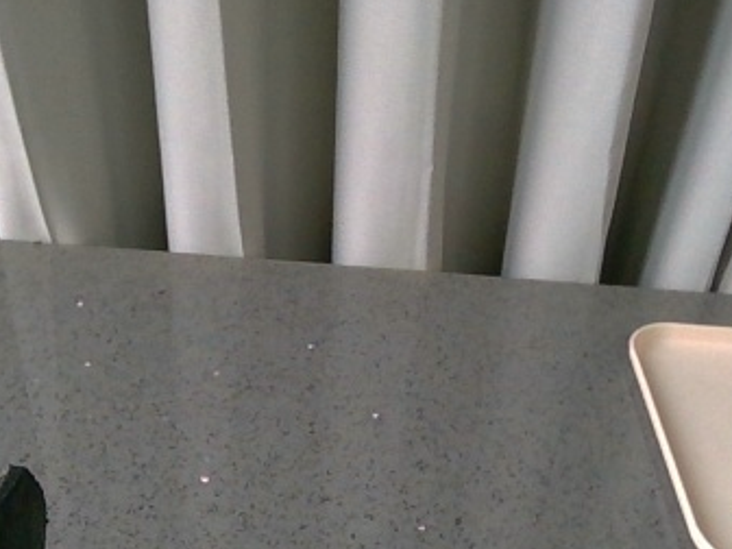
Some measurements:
### Camera-wise, pixel x=356, y=166 or pixel x=249, y=543, which is closer?
[A] pixel x=356, y=166
[B] pixel x=249, y=543
[B]

### Find the depth of pixel x=491, y=517.
[A] 31 inches
[B] 17 inches
[B]

### Find the real distance, not the image one, between pixel x=334, y=171 and pixel x=591, y=275.
[A] 18 inches
[B] 8 inches
[B]

### What is the depth value of pixel x=528, y=423?
[A] 36 inches
[B] 11 inches
[C] 20 inches
[D] 6 inches
[C]

### How far from pixel x=687, y=345 is pixel x=528, y=423?
[A] 6 inches
[B] 2 inches
[C] 3 inches
[D] 1 inch
[A]

### Quick sanity check: pixel x=334, y=171 more than 63 inches out from the camera?
[A] Yes
[B] No
[B]

### In this image, is pixel x=687, y=345 over 34 inches away from the camera?
[A] No
[B] Yes
[A]

### How far away does pixel x=591, y=275 sit from the point where this was shot?
[A] 13 inches
[B] 18 inches
[C] 26 inches
[D] 38 inches
[C]

